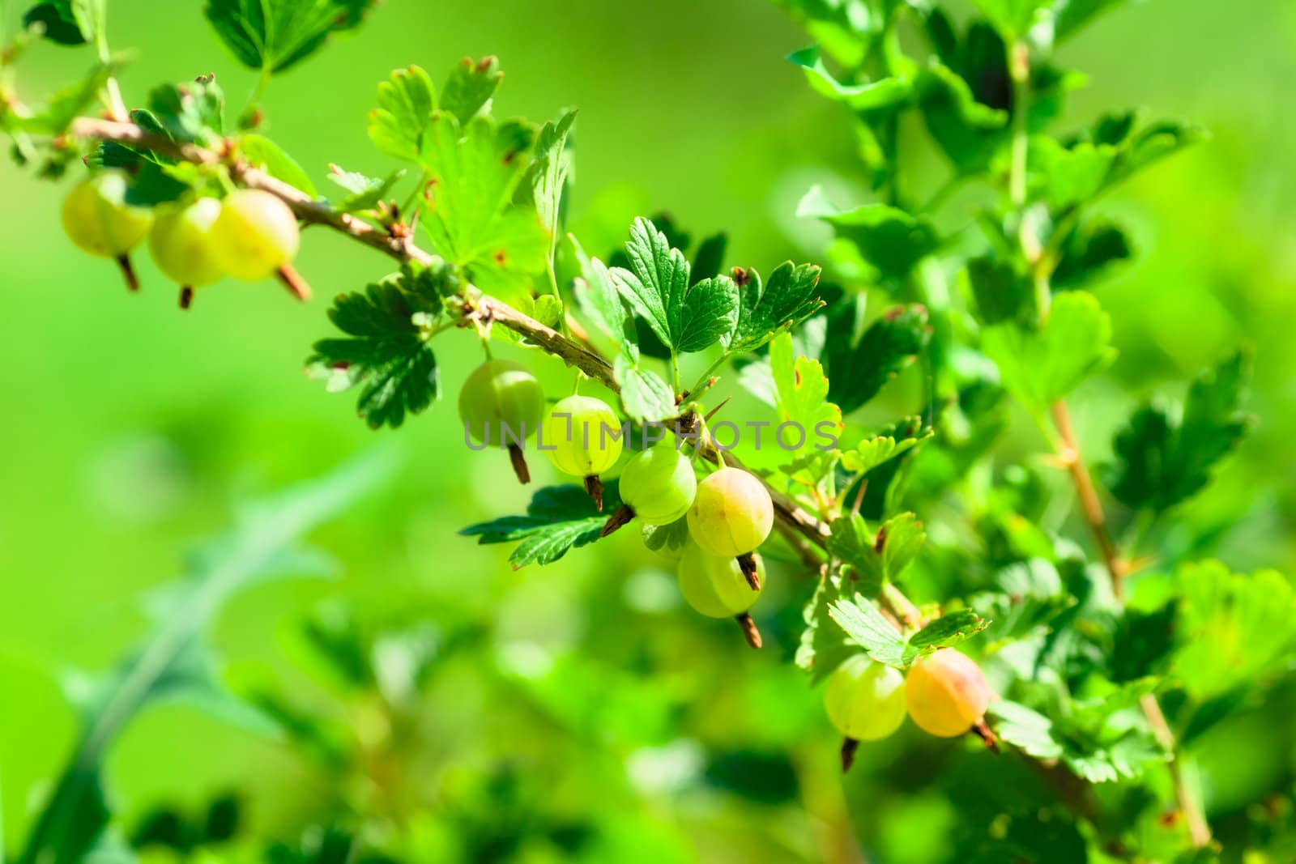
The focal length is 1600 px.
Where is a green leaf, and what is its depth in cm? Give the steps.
Position in the image: (483, 203)
Opposite edges: (453, 116), (509, 298)
Span in pixels = √((509 − 453)² + (298 − 116)²) = 190 px
Physical span ≈ 3.0 cm
Distance from the camera = focal length × physical span ÷ span in pixels = 1600 × 3.0 ÷ 190 = 25.3 cm
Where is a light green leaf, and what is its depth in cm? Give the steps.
Position in the image: (1051, 350)
Opposite edges: (1001, 377), (1110, 319)
Span in pixels = √((1110 − 1001)² + (377 − 319)²) = 123 px
Physical span ≈ 2.5 cm
Distance from the camera = focal length × physical span ÷ span in pixels = 1600 × 2.5 ÷ 123 = 32.5 cm
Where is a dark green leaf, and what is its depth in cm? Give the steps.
Position in the image: (1181, 440)
Opposite edges: (1120, 499), (1250, 372)
Span in pixels = √((1250 − 1120)² + (499 − 372)²) = 182 px
Physical span ≈ 3.8 cm
Distance from the camera = focal length × physical span ÷ span in pixels = 1600 × 3.8 ÷ 182 = 33.4 cm
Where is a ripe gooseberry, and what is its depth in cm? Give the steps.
Position in the image: (503, 408)
Opposite edges: (489, 360), (524, 482)
Span in pixels = √((524 − 489)² + (482 − 360)²) = 127 px
Physical span ≈ 2.0 cm
Distance from the camera = focal length × physical span ÷ span in pixels = 1600 × 2.0 ÷ 127 = 25.2 cm
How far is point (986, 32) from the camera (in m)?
0.338
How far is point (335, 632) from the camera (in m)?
0.432
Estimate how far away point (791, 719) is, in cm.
42.3
